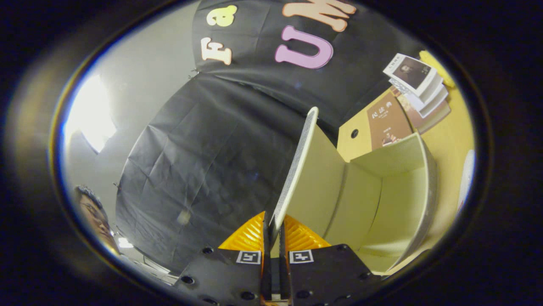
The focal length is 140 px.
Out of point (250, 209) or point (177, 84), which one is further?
point (177, 84)

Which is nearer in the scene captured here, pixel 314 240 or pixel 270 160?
pixel 314 240

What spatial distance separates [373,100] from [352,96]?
0.13 metres

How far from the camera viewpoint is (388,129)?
1.123 feet

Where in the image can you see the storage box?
(382, 199)

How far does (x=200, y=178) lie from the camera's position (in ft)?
2.40

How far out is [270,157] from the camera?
81.8 cm

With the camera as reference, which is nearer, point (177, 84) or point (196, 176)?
point (196, 176)

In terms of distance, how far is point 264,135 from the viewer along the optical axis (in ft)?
2.80

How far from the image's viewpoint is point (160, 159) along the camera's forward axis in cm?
73.1

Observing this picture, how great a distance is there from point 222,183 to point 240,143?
292mm

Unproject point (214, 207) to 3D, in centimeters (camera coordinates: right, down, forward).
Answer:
(-34.5, 31.8, 69.1)

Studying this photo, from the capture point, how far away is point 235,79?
0.93 meters

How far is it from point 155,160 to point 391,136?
129.1 centimetres

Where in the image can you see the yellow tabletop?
(454, 140)

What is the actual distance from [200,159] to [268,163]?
1.383 ft

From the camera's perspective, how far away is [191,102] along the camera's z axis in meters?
0.88

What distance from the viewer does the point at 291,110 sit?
0.93 meters

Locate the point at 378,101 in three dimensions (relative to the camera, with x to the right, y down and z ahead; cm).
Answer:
(45.1, -28.6, 43.1)
